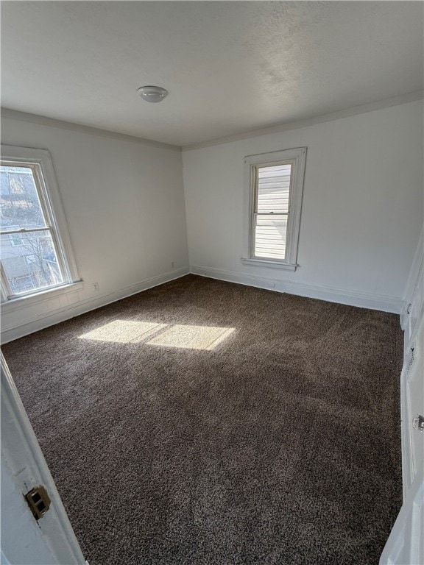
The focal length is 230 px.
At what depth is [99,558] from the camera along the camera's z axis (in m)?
1.04

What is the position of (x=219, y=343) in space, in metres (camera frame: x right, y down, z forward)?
(0.08, 0.67, 2.56)

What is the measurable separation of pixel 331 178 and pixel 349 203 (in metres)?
0.39

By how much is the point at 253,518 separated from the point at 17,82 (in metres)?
3.40

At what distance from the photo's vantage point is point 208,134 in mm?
3512

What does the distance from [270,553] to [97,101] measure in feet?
11.5

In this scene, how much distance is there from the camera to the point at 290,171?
333cm

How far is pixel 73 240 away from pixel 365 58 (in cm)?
346

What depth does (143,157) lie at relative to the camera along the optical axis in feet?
12.1

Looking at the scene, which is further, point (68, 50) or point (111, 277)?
point (111, 277)

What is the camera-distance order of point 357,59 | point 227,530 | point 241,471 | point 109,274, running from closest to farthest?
point 227,530 → point 241,471 → point 357,59 → point 109,274

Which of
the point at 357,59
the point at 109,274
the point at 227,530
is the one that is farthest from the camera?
the point at 109,274

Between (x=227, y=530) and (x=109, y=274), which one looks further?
(x=109, y=274)

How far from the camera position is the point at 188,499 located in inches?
48.7

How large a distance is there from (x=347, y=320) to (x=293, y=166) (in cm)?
219

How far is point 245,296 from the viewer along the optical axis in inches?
147

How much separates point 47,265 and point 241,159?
3.15 metres

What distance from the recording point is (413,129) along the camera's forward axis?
245cm

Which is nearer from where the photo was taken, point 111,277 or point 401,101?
point 401,101

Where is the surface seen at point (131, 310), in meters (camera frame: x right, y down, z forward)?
(-1.18, 0.40, 3.41)

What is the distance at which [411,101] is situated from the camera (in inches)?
93.7

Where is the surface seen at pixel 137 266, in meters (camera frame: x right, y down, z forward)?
(-1.27, -0.27, 3.97)

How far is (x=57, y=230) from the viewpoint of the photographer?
9.62ft
